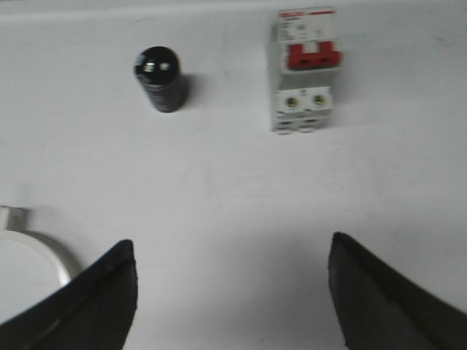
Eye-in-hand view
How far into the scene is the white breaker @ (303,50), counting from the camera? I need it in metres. 0.216 m.
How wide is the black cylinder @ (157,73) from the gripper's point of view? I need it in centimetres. 2.7 cm.
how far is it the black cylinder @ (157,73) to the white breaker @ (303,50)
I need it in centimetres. 9.2 cm.
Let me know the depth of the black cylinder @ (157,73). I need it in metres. 0.232 m.
